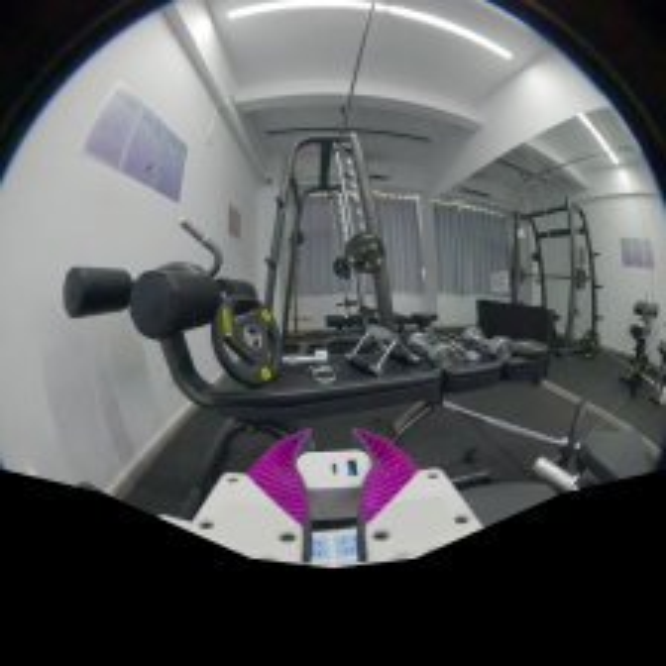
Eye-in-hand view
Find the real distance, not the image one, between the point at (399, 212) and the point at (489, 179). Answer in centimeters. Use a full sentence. In the real scene, the point at (399, 212) and the point at (489, 179) are separated by 211.6 centimeters, point to point.
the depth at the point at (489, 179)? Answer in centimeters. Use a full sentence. Relative to the camera, the point at (489, 179) sits at a depth of 375.2 centimeters.
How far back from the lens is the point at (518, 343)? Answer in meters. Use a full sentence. In this image, the depth of the point at (518, 343) is roughly 0.800 meters.
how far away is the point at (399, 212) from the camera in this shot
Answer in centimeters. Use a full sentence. Relative to the camera, the point at (399, 212) sits at a depth of 423.4 centimeters.
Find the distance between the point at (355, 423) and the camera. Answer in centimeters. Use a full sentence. From the viewpoint of this photo, the point at (355, 423) is 160.3 centimeters away.
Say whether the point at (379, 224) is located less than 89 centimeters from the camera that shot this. No
